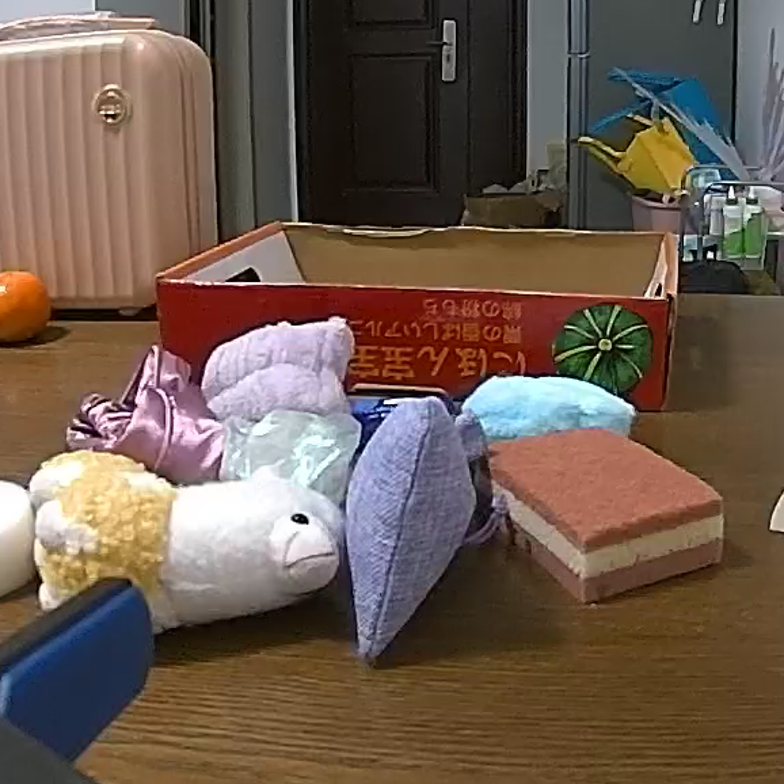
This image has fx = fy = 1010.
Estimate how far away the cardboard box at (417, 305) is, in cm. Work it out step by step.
True size ≈ 32.7 cm
Edges: (157, 287), (671, 323)
Size in pixels = √((671 - 157)² + (323 - 287)²) = 515 px
Distance from the camera = focal length × true size / size in pixels = 1010 × 32.7 / 515 = 64.1 cm
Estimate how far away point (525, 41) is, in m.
4.968
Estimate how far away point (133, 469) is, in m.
0.395
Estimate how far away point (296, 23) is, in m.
5.006
